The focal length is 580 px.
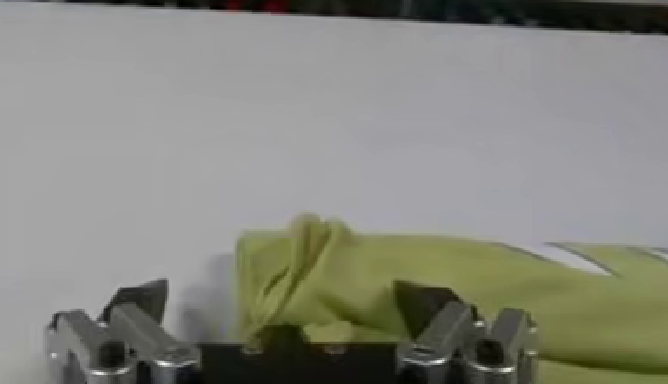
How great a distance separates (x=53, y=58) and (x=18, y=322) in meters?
0.261

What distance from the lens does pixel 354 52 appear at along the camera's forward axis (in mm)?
495

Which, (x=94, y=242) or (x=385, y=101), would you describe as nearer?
(x=94, y=242)

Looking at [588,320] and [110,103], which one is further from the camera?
[110,103]

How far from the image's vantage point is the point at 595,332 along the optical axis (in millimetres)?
265

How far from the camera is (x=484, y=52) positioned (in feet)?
1.746

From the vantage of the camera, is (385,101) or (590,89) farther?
(590,89)

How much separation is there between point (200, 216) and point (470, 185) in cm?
16.2

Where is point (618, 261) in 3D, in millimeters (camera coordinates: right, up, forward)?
(138, -33, 308)

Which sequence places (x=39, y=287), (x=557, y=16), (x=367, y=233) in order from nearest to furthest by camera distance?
(x=39, y=287) → (x=367, y=233) → (x=557, y=16)

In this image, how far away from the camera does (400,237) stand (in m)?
0.296

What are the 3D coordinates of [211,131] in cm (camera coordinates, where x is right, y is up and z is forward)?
(-7.9, 3.9, 35.9)

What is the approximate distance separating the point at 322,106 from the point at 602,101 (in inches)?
9.03

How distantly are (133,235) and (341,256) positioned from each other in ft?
0.331

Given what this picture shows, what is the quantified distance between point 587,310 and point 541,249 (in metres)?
0.042

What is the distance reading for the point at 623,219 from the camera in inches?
13.72

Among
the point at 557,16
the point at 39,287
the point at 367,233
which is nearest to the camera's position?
the point at 39,287

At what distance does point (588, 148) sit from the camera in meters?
0.413

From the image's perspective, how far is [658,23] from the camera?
1.451 meters

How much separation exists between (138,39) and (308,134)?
0.194 m

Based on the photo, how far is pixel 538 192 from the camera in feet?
1.176

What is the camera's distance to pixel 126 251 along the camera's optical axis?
0.261 meters

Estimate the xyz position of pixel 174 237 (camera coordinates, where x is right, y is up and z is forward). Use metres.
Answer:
(-0.078, -0.022, 0.275)
